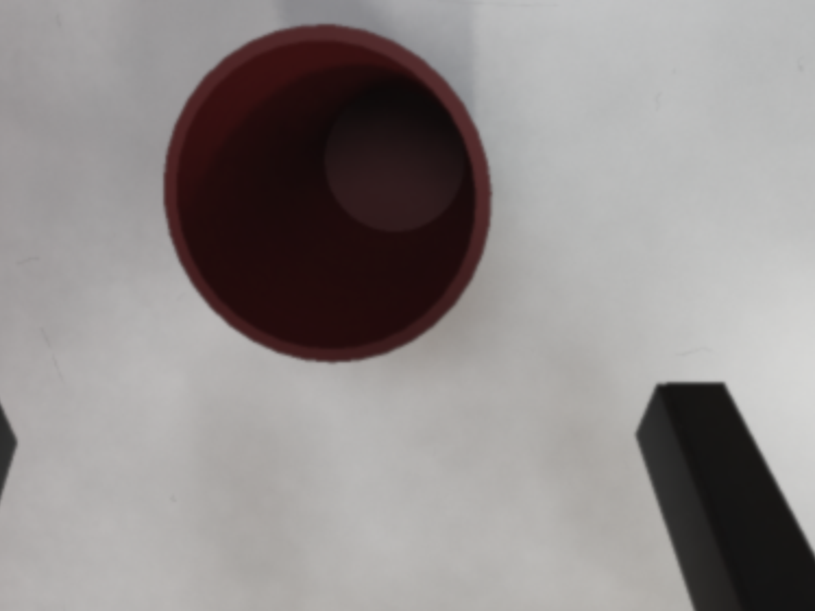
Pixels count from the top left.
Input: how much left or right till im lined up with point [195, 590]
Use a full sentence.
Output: The lateral move that lines the hand up with point [195, 590] is 1.9 inches to the left.
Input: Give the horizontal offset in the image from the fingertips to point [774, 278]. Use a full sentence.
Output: In the left-right direction, point [774, 278] is displaced from the claw by 5.0 inches to the right.
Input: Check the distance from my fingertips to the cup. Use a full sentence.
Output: Measured at the fingertips, my distance to the cup is 5.2 inches.
